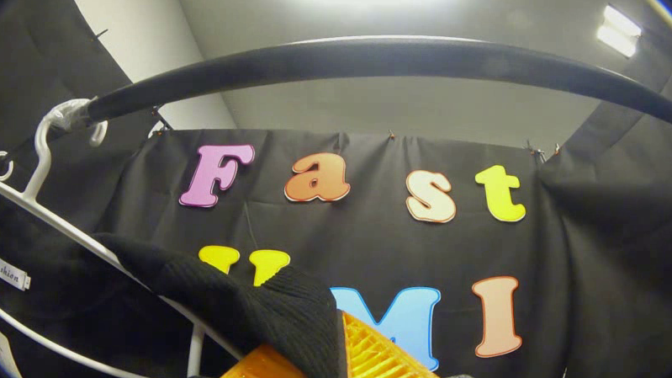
Estimate the distance from the camera to the black rail seen at (x=378, y=55). Report lengths in cm. Tell me briefly.
Answer: About 8.2 centimeters.
Estimate the camera's range to the spot at (x=413, y=241). Report lengths in cm. Tell me briefly.
Answer: Somewhere near 75.0 centimeters.
quick check: the spot at (x=372, y=94) or the spot at (x=251, y=190) closer to cam? Tell me briefly.
Answer: The spot at (x=251, y=190), it seems.
Give me the depth of the spot at (x=526, y=239). Report lengths in cm. Tell me briefly.
Answer: Somewhere near 70.8 centimeters.
